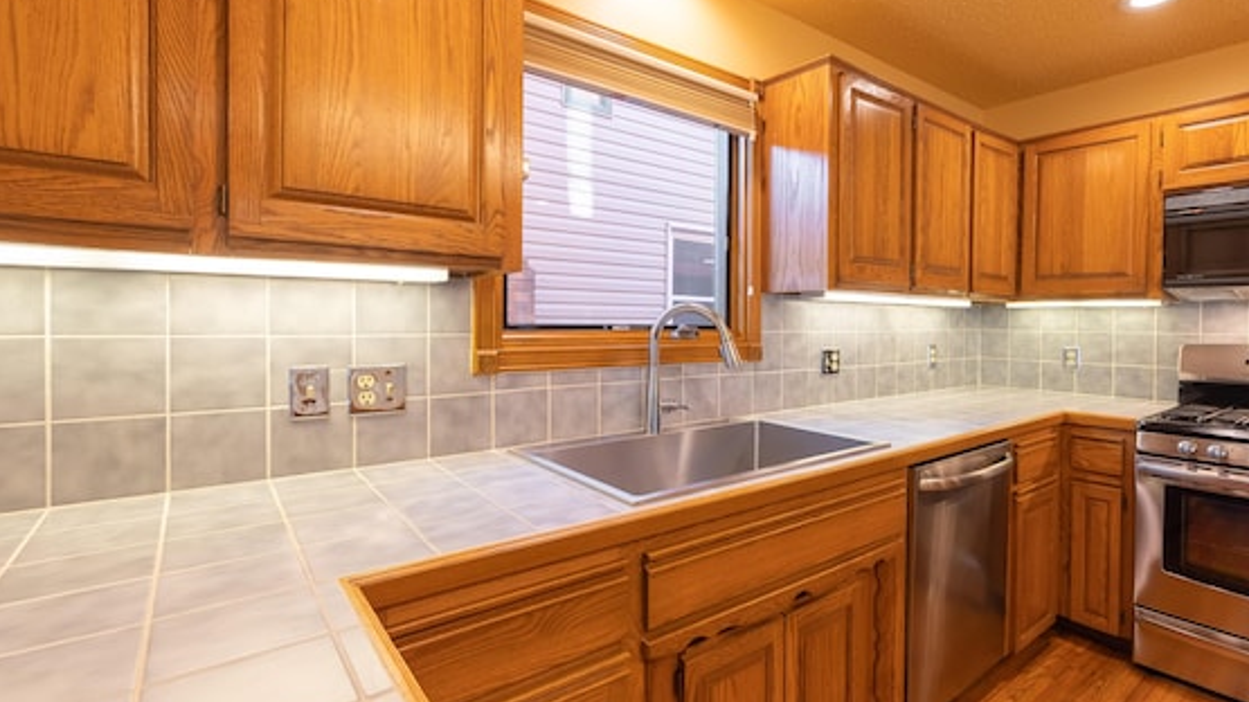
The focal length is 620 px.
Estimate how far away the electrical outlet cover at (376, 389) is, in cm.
142.5
